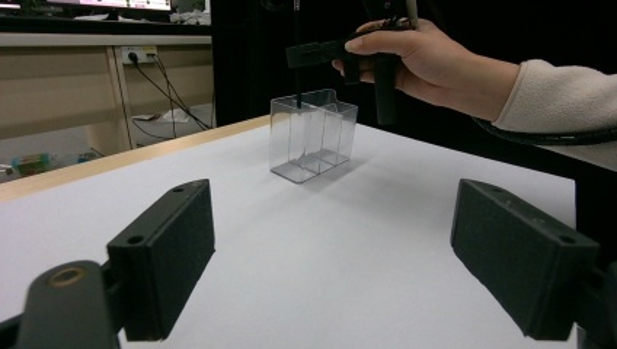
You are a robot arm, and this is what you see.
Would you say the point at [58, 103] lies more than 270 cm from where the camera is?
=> No.
